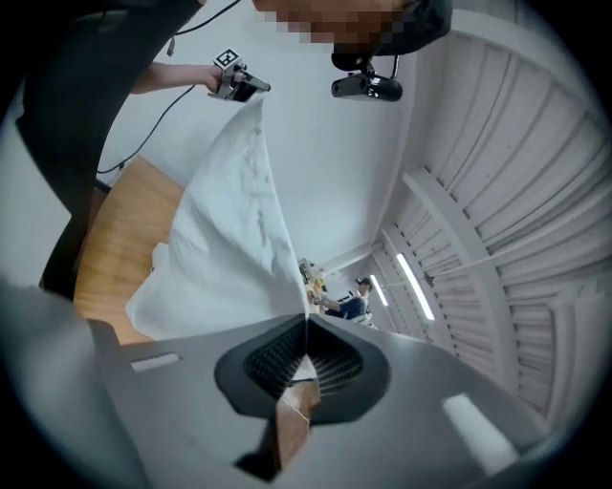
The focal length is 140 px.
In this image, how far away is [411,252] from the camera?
2.649 metres

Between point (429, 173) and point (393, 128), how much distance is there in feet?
2.475

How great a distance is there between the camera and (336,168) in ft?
4.617

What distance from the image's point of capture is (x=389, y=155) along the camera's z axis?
4.599ft

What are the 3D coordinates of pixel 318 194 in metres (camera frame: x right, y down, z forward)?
(0.150, -0.601, 1.686)

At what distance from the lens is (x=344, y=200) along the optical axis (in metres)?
1.954

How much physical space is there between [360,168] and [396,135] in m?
0.547

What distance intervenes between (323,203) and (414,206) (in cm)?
156.4

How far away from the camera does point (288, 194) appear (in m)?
1.526

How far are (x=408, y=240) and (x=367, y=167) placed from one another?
197.9 centimetres

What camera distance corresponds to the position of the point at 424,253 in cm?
227.1

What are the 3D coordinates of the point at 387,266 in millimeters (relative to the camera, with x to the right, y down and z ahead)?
(2482, 701, 4053)

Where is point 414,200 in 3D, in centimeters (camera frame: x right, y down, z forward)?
(172.5, -70.4, 194.4)

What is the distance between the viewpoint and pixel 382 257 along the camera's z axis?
164.69 inches

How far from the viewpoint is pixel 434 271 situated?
6.910 ft

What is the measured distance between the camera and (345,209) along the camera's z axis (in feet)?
7.118
